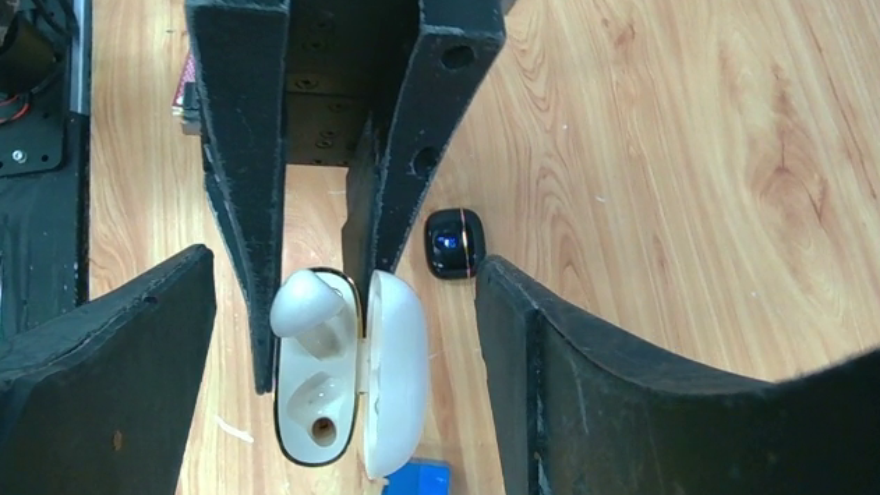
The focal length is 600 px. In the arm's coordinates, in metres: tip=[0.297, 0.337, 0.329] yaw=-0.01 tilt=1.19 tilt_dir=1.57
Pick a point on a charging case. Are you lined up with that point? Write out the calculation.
Charging case: at (350, 346)
Where the gripper would land, going straight down: (350, 274)
Error right in the image ≈ 0.000 m
Error up in the image ≈ -0.020 m
Image right, in the arm's axes = (cos(yaw), sin(yaw)) = (cos(-0.01), sin(-0.01)) = (1.000, -0.010)
Image up, in the arm's axes = (-sin(yaw), cos(yaw)) = (0.010, 1.000)
Move = error right × image right + error up × image up = 0.000 × (1.000, -0.010) + (-0.020) × (0.010, 1.000) = (0.000, -0.020) m
New position = tip + move = (0.297, 0.337) + (0.000, -0.020) = (0.297, 0.317) m
Distance to move = √(0.000² + (-0.020)²) = 0.02000 m
Lined up (within 0.02 m)? 0.02000 ≥ 0.02, so no
